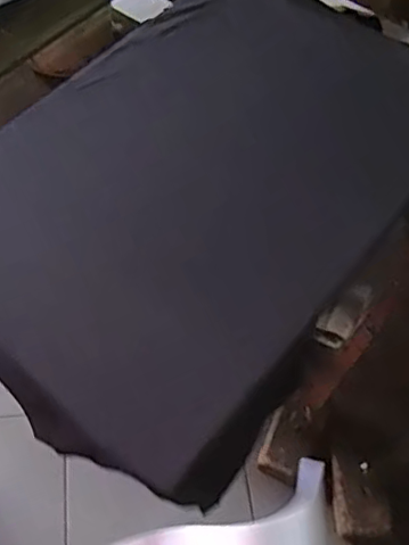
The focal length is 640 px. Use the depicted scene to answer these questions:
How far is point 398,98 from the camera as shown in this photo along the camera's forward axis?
2.692 ft

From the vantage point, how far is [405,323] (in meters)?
1.672

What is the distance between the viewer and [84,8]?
2.673 ft

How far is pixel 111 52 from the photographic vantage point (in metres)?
0.779

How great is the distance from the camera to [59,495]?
1349 millimetres

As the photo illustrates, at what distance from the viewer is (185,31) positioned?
0.796 m

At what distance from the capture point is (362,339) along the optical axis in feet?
3.776

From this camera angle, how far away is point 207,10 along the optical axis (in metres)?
0.811

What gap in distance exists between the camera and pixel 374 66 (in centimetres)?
86.2
